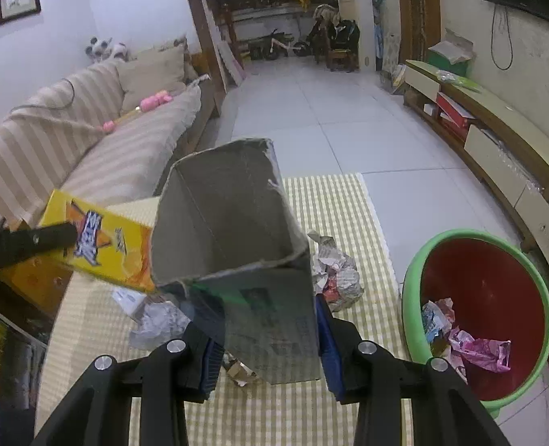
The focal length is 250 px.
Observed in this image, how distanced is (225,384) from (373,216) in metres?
0.29

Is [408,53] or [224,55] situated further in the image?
[224,55]

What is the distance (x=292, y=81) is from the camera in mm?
2290

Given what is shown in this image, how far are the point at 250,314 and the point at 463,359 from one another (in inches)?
16.70

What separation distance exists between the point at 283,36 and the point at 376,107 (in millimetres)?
2789

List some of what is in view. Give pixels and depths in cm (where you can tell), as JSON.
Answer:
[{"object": "open grey cardboard box", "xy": [229, 242]}, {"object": "crumpled paper ball", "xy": [337, 273], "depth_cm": 22.3}]

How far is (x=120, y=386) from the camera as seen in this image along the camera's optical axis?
0.05 m

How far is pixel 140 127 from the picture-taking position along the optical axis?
97.0 cm

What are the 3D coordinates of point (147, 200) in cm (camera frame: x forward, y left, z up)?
(43.1, 24.3, 4.6)

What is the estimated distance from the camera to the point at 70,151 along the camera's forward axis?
0.83 m

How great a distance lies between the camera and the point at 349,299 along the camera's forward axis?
0.773 feet

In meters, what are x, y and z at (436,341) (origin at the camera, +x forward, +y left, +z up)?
(0.298, -0.258, -0.182)

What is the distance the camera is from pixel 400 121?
1450 mm

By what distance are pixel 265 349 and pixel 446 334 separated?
0.38m

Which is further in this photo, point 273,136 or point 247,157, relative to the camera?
point 273,136

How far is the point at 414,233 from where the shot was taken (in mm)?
830

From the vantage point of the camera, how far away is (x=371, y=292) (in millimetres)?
259

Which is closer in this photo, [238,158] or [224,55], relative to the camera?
[238,158]
